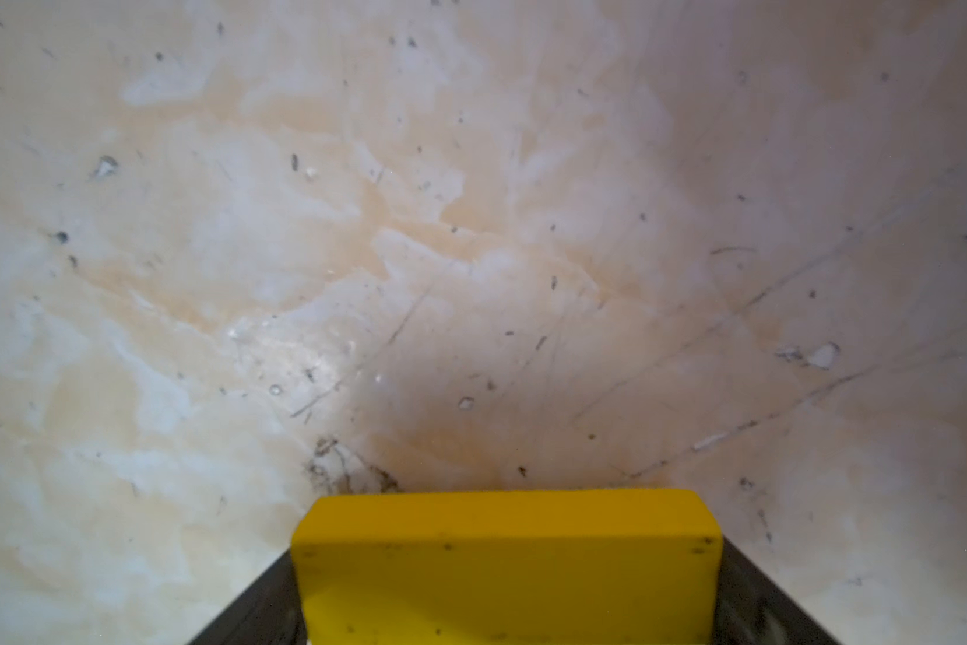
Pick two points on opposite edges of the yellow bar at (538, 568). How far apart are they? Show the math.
True span ≈ 8.9 cm
Edge pixels: (297, 572), (718, 566)
Span in pixels = √((718 − 297)² + (572 − 566)²) = 421 px
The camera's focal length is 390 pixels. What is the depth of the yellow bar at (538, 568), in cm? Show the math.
Depth = focal length × true span / span in pixels = 390 × 8.9 / 421 = 8.2 cm
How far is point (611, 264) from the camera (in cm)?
9.0
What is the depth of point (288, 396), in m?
0.095
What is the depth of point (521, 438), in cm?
9.9
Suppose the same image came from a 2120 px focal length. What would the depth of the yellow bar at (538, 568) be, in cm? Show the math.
Depth = focal length × true span / span in pixels = 2120 × 8.9 / 421 = 44.8 cm
